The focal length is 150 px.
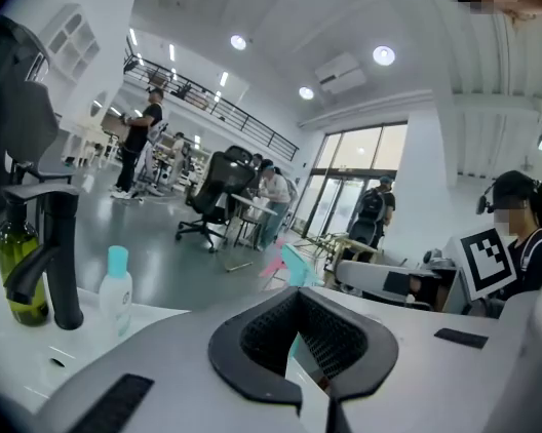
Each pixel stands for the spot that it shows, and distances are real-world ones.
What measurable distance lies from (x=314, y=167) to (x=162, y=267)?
18.776 ft

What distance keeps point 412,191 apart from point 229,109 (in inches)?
248.69

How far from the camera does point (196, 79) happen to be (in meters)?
4.46

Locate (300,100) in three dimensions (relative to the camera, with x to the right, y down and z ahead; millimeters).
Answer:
(1046, -4679, 5239)

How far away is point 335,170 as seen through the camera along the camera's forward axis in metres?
4.71

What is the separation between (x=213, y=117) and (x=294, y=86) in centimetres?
317.0

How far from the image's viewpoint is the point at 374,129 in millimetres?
3878

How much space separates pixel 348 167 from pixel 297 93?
142.85 inches

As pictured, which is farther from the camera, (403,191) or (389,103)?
(389,103)

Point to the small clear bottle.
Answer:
(116, 298)

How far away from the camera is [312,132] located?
607.2 centimetres

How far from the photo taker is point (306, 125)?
5.89 meters

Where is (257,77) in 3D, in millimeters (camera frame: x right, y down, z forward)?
(-688, -5201, 4679)

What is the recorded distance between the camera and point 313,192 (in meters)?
5.35

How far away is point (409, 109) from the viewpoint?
2.65 metres

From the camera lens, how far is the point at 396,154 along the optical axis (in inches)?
122.49

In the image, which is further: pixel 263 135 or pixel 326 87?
pixel 263 135

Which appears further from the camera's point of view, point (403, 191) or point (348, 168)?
point (348, 168)
